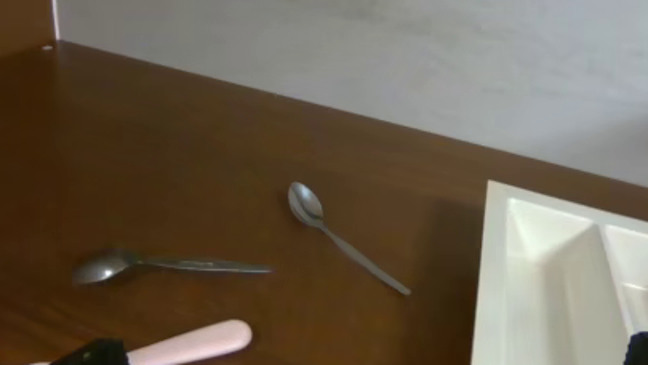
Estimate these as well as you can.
Which is farther from the spot the photo was taken from, point <122, 10> or point <364, 7>?
Answer:
Point <122, 10>
How far apart, point to point, are point <364, 7> and point <181, 242>?
Answer:
0.338 m
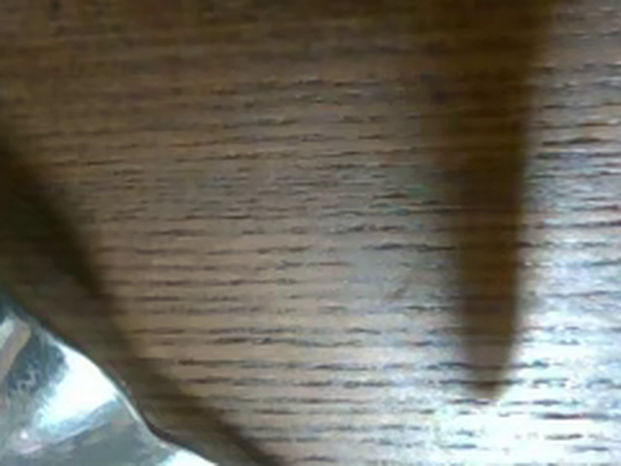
How far apart, point to point, are point <537, 462> and point <37, 63>?
Answer:
0.083 m
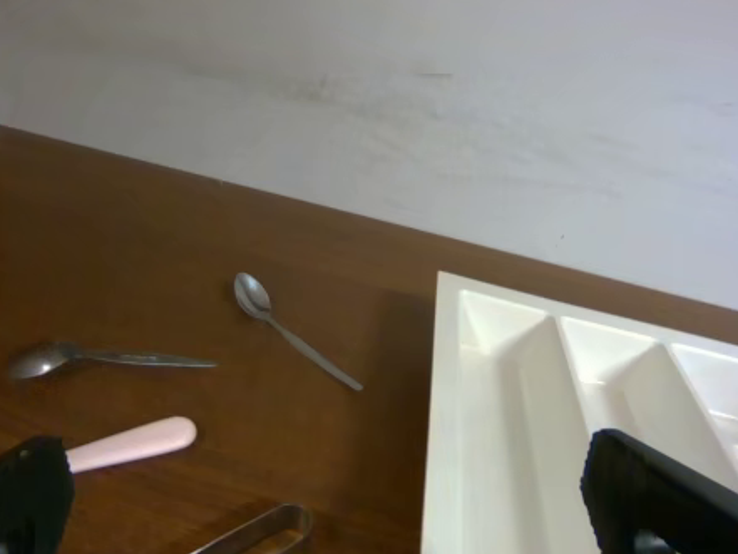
How far apart, point to point, are point <153, 149> and point <32, 149>?
Answer:
0.141 m
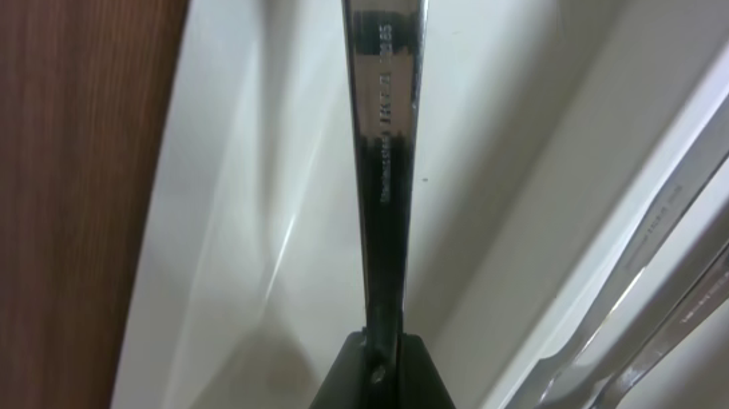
How far apart, point to point, are point <383, 360> and point <189, 292>?
Answer:
0.087 m
